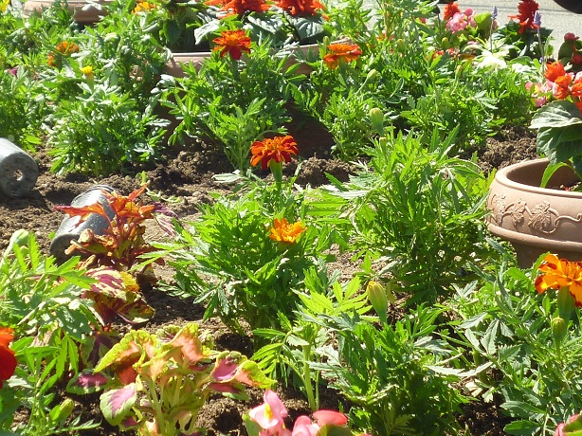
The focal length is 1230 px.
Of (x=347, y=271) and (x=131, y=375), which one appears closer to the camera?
(x=131, y=375)

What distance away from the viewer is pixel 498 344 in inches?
66.8

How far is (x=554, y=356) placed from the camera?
1.59 metres

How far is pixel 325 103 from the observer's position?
11.4 feet

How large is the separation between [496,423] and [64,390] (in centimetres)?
62

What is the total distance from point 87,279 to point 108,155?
1777 millimetres

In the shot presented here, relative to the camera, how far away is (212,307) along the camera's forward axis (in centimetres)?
198

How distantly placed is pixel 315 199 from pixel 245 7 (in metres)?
1.56

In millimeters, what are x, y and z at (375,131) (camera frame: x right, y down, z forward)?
(204, -211, 3007)

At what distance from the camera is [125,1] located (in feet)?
12.3

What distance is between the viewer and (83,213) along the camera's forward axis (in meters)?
2.23

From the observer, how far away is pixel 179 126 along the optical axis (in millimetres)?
3304

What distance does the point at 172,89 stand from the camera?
3365 mm

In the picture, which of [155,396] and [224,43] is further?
[224,43]

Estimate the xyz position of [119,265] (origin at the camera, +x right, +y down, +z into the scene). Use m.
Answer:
(-0.29, 0.08, 2.12)

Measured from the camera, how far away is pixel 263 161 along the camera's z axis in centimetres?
293

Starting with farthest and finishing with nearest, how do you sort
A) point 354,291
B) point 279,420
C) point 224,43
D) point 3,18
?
point 3,18
point 224,43
point 354,291
point 279,420

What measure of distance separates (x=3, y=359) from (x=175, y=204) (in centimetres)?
152

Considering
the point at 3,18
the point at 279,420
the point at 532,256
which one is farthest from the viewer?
the point at 3,18

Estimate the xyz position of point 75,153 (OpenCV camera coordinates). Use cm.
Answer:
(-58, -17, 328)

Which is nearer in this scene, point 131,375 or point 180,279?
point 131,375

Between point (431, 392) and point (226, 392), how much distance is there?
10.5 inches

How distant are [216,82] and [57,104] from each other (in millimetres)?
484
